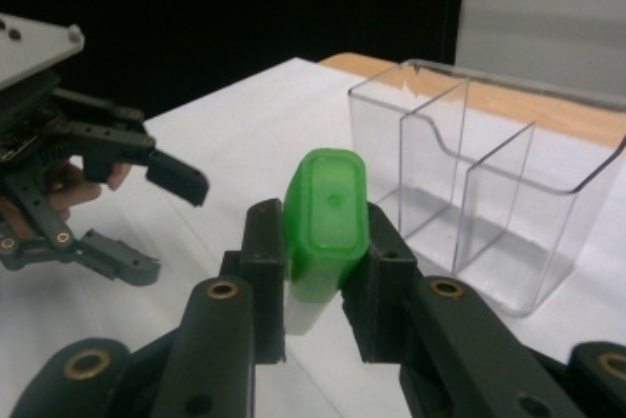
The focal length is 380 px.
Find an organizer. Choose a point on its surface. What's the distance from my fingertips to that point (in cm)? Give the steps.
Where the fingertips would meet: at (307, 230), depth ≈ 11.2 cm
Organizer: at (479, 168), depth ≈ 17.3 cm
Ahead = object depth − fingertip depth = 17.3 − 11.2 = 6.1 cm
Right of the fingertips ≈ 8.4 cm
Down from the fingertips ≈ -2.5 cm
Distance = √(ahead² + right² + down²) = √(6.1² + 8.4² + (-2.5)²) = 10.7 cm
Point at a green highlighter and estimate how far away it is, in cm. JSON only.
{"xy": [326, 202], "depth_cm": 8.4}
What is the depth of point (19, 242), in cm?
17.4
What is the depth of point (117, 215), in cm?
35.5
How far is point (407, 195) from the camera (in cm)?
22.6
